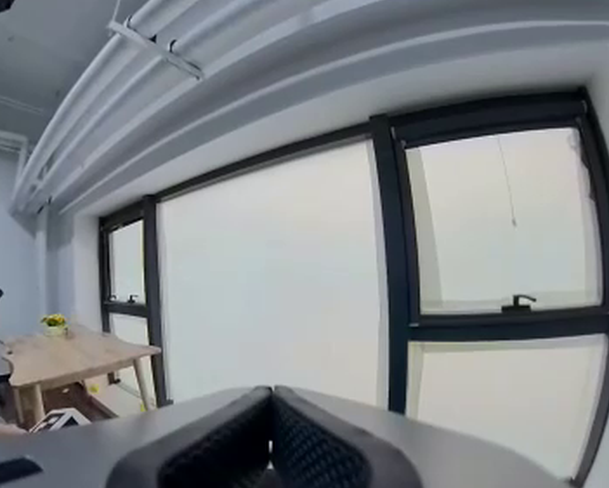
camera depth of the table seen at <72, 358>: 97.3 cm
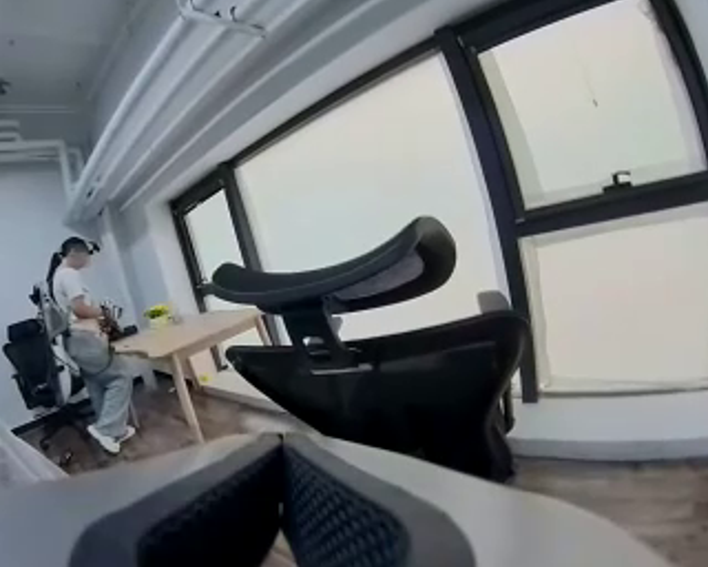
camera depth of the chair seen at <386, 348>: 46.8 cm
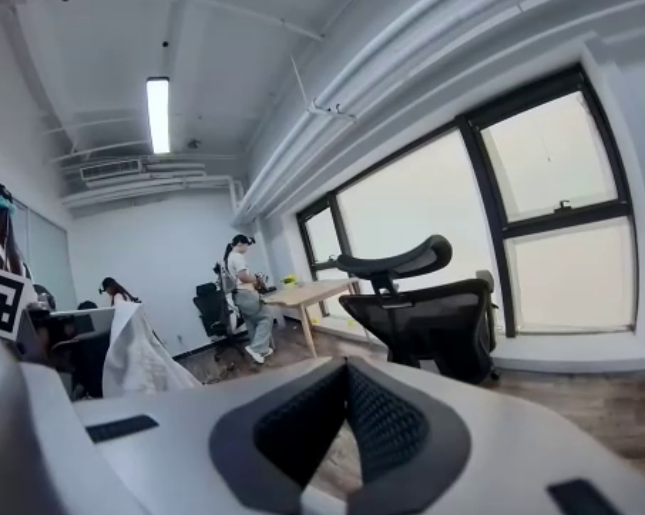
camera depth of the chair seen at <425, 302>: 58.5 cm
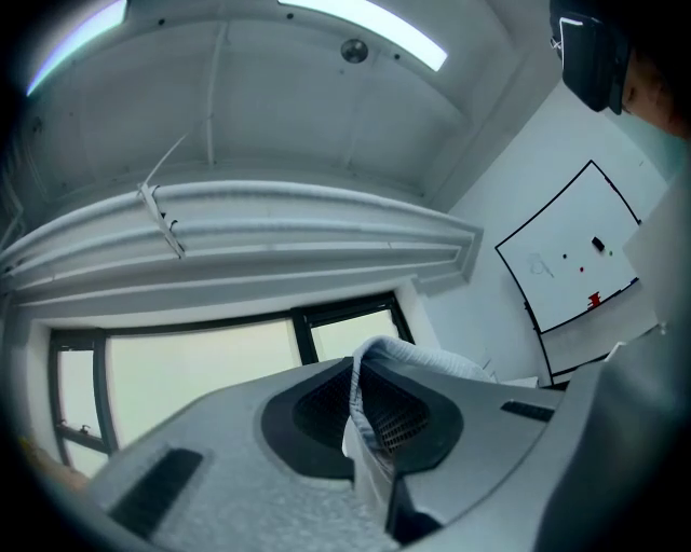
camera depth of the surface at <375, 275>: 122.2 cm
